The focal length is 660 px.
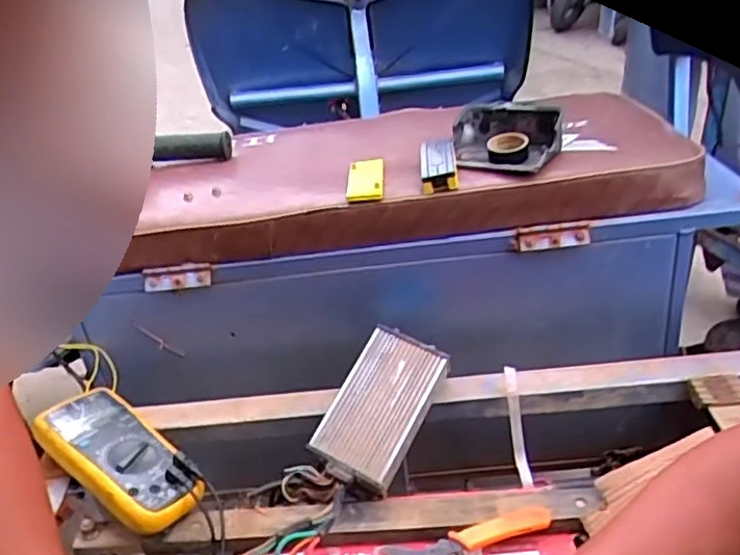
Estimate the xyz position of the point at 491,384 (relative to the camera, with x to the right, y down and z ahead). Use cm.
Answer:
(12.9, 11.3, 70.2)

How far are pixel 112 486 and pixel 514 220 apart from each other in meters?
0.468

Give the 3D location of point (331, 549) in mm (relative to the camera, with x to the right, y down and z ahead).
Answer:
(-36, 250, 606)

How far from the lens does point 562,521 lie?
0.595 m

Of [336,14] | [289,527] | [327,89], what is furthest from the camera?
[327,89]

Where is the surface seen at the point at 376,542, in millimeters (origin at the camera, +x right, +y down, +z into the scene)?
(6, 243, 605)

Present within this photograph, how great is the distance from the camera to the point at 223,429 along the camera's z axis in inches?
27.63

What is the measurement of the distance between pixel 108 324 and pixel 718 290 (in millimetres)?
1442

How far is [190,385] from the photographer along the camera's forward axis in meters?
0.790

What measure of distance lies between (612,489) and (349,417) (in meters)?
0.251

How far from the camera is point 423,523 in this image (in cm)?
60.6

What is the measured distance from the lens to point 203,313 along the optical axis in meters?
0.739

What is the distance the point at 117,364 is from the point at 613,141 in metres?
0.615

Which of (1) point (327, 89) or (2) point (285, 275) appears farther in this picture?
(1) point (327, 89)

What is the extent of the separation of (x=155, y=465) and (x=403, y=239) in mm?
333

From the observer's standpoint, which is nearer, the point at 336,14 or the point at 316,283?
the point at 316,283

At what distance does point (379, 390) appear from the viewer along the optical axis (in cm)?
65.8

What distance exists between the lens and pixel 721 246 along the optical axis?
112.5 cm

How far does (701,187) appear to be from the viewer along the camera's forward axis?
0.678 m

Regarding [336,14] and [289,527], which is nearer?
[289,527]

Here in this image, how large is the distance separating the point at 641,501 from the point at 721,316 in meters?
1.474

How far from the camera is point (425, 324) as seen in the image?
0.758 meters

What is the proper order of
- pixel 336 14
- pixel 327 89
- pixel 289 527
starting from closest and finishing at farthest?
1. pixel 289 527
2. pixel 336 14
3. pixel 327 89
